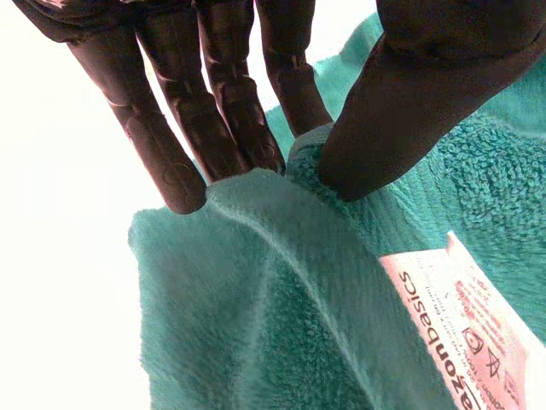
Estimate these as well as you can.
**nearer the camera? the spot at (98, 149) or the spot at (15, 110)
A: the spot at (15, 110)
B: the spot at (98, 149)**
B: the spot at (98, 149)

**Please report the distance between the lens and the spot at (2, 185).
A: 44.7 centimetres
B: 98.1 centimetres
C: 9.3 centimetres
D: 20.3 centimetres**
A: 44.7 centimetres

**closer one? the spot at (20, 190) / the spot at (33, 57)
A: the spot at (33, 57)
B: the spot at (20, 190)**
B: the spot at (20, 190)

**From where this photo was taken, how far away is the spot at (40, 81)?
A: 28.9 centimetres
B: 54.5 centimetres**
B: 54.5 centimetres

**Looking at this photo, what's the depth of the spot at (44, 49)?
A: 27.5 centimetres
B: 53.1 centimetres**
B: 53.1 centimetres

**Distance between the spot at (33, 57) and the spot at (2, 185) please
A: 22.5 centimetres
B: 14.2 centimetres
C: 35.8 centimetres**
A: 22.5 centimetres

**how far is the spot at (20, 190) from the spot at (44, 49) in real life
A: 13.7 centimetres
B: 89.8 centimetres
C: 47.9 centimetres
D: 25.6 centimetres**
D: 25.6 centimetres

